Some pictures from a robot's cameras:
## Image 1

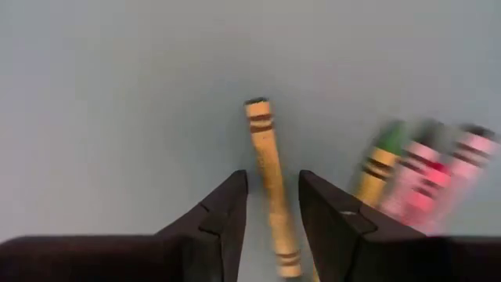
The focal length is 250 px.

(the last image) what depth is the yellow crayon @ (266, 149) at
10.0 cm

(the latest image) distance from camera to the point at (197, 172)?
10.3 cm

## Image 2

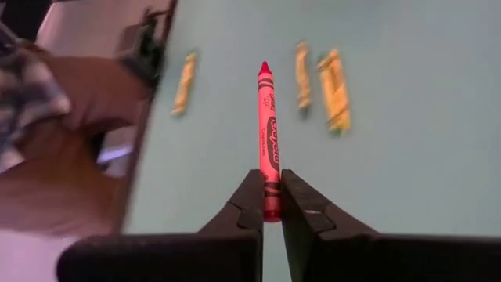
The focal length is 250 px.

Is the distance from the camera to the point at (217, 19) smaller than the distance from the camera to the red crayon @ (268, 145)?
no

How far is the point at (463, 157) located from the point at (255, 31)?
24.0 cm

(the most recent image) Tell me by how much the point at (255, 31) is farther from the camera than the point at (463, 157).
9.3 cm

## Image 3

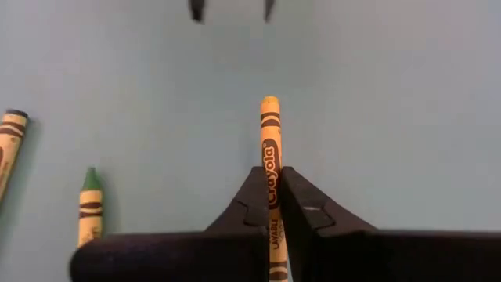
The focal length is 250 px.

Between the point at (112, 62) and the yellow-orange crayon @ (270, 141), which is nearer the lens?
the yellow-orange crayon @ (270, 141)

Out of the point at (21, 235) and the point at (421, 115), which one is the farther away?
the point at (421, 115)

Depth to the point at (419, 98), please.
16.8 cm

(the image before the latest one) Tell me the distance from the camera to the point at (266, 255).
21.4 cm

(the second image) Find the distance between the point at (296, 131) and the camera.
24.7 cm

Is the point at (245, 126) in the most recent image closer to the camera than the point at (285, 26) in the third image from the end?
no

